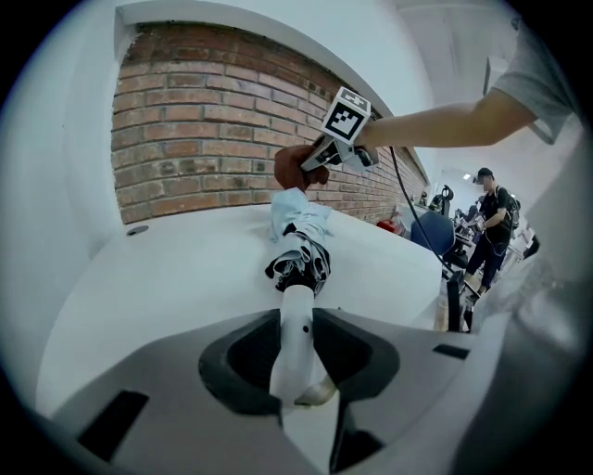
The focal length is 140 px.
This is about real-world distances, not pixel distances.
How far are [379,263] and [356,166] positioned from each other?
0.22 metres

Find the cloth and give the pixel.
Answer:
(301,218)

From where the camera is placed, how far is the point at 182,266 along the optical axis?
0.19 m

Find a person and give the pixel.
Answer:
(488, 223)

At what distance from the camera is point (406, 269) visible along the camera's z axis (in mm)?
248

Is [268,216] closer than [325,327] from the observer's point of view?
No

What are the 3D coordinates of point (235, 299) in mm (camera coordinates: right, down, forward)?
(-75, 72, 156)

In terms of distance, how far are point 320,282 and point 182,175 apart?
50.5 cm

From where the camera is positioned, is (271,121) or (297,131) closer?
(271,121)

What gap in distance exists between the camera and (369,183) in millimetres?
1062

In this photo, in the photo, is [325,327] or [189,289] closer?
[325,327]

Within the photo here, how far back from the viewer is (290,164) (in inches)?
12.76

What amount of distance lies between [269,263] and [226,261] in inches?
2.83

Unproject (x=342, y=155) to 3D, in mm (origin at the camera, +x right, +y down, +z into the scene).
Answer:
(88, -167, 245)

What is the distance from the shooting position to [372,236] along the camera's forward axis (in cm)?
38.9

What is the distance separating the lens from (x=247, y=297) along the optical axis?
16.1cm

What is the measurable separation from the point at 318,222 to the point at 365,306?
144 millimetres

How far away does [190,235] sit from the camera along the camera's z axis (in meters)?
0.28

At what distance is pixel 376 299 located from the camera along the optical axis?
17.7 centimetres
